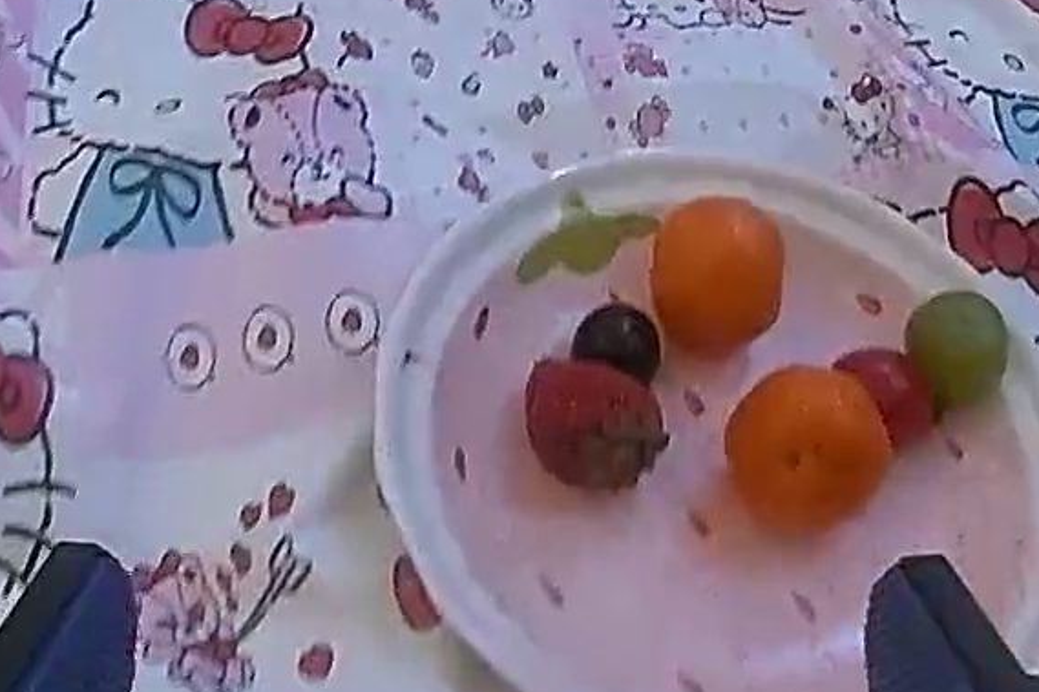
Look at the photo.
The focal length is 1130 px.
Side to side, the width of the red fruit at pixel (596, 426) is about 37 millimeters.
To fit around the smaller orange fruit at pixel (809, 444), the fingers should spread 42 millimeters.
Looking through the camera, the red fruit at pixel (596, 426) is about 280 millimeters away.
